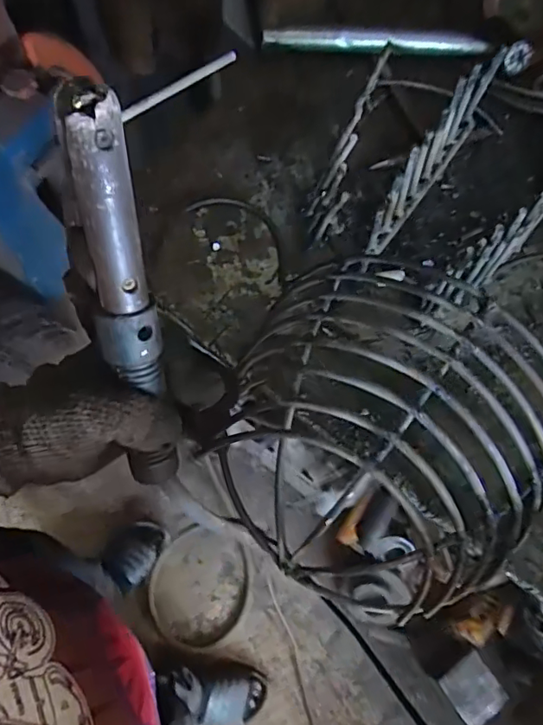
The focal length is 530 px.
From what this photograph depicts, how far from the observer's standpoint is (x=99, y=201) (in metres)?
0.248

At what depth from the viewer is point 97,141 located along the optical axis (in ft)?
0.776

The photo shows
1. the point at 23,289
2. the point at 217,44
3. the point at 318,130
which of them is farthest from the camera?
the point at 217,44

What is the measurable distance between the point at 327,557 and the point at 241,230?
86.7cm

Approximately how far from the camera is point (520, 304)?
44.3 cm

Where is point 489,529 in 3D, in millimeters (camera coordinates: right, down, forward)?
(123, 93, 300)

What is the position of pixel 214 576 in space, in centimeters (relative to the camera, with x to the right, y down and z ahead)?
(-12.3, 46.5, 116.0)

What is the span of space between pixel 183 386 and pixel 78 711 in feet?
0.558

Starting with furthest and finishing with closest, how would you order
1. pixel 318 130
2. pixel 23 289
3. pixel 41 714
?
pixel 23 289 → pixel 318 130 → pixel 41 714

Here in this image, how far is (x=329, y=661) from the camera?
1129 mm

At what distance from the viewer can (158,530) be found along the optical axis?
3.877ft

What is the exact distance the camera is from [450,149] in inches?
16.48

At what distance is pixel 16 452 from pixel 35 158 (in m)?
0.969

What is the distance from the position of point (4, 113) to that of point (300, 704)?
132.8 cm

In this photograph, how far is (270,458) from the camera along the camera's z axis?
110.6cm

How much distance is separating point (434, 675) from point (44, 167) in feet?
4.300

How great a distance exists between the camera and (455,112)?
0.372m

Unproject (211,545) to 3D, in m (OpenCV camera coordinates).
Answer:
(-0.132, 0.403, 1.175)

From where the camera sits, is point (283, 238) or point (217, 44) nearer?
point (283, 238)

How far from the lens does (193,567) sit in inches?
46.09

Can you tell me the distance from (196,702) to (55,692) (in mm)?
925

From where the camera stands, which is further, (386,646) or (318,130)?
(386,646)

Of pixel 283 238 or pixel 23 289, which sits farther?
pixel 23 289
